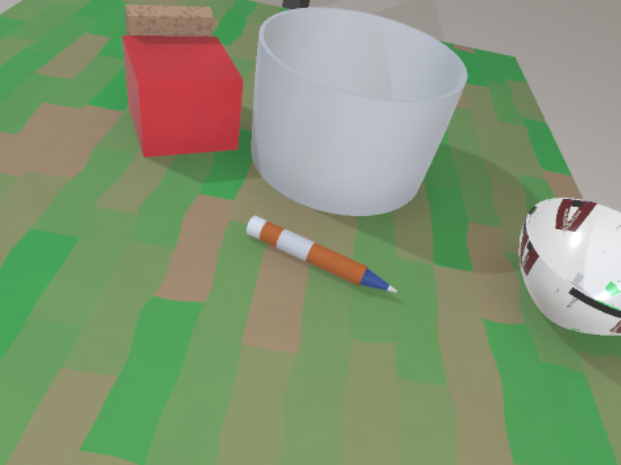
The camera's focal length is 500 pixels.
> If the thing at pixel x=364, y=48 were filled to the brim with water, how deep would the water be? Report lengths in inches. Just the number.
4.5
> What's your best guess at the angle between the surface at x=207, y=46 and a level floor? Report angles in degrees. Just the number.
0
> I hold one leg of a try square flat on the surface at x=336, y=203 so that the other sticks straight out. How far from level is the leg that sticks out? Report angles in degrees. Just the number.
3
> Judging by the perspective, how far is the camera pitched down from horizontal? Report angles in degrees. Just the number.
41
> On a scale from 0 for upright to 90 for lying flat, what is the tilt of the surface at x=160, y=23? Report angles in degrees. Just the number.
16
